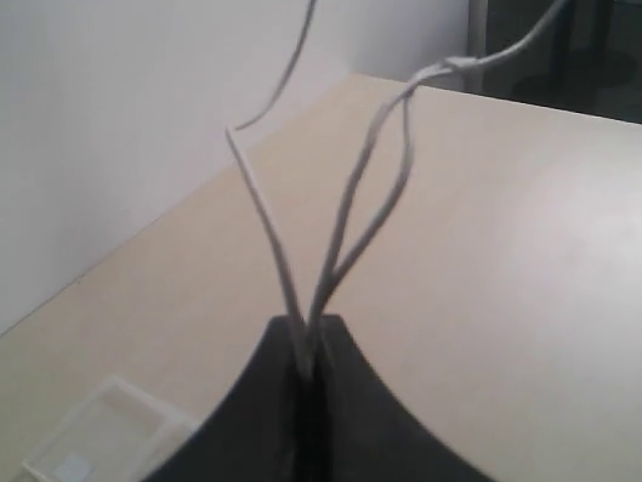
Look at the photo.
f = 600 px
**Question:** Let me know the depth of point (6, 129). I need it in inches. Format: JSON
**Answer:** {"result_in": 24.0}

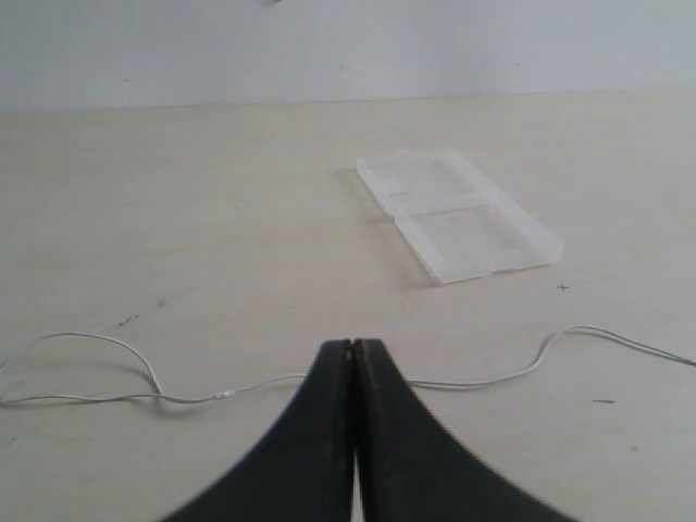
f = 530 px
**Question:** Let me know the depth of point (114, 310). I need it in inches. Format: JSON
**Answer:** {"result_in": 14.3}

